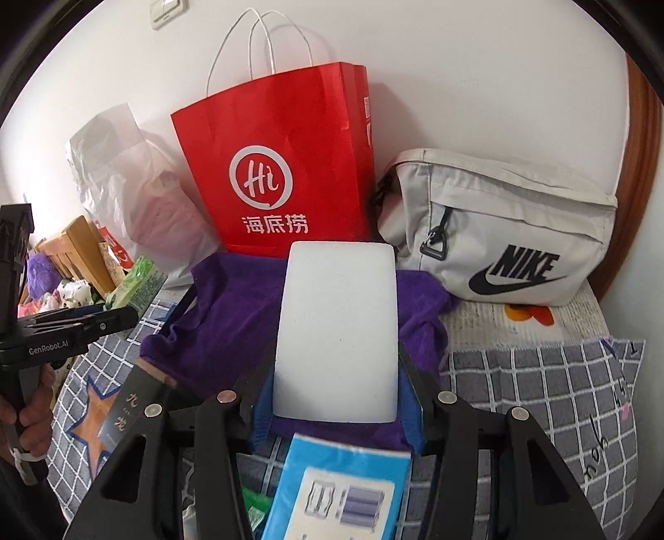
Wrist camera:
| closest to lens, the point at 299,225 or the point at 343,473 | the point at 343,473 |
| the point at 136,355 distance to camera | 29.5cm |
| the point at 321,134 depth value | 22.6cm |
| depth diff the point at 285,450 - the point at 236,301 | -14.5cm |
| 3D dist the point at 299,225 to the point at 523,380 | 32.8cm |
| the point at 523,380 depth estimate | 21.5cm |
